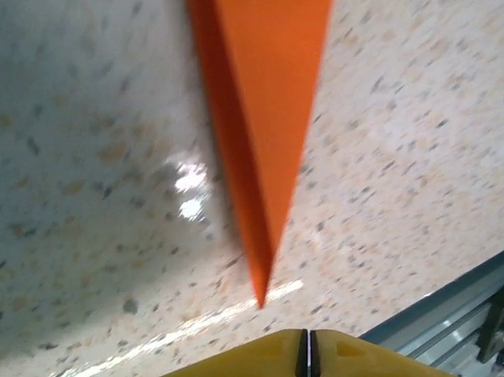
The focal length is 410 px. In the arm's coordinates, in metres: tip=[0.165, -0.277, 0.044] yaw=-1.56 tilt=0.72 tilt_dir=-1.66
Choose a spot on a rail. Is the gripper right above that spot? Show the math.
Rail: pixel (480, 278)
Going straight down, the gripper lands at: (228, 270)
Offset right in the image ≈ 0.180 m
Offset up in the image ≈ -0.108 m
Image right, in the arm's axes = (cos(yaw), sin(yaw)) = (cos(-1.56), sin(-1.56)) = (0.011, -1.000)
Image up, in the arm's axes = (-sin(yaw), cos(yaw)) = (1.000, 0.011)
Move = offset right × image right + offset up × image up = 0.180 × (0.011, -1.000) + (-0.108) × (1.000, 0.011) = (-0.106, -0.181) m
Goal = tip + move = (0.165, -0.277) + (-0.106, -0.181) = (0.059, -0.458) m
Distance to move = √((-0.106)² + (-0.181)²) = 0.210 m
Lined up (within 0.02 m)? 0.210 ≥ 0.02, so no
